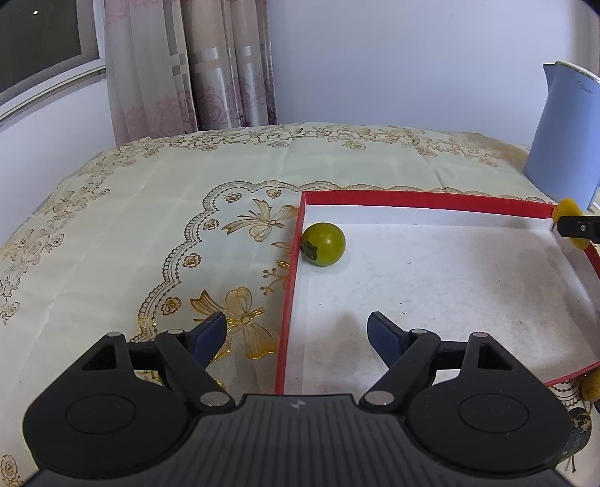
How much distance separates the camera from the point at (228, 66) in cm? Approximately 73.3 centimeters.
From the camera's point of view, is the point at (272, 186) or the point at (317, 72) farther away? The point at (317, 72), by depth.
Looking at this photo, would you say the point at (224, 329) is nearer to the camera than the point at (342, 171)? yep
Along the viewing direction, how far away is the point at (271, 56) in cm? Close to 102.4 centimeters.
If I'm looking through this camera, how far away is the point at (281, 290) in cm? It's about 21.6 centimeters away.
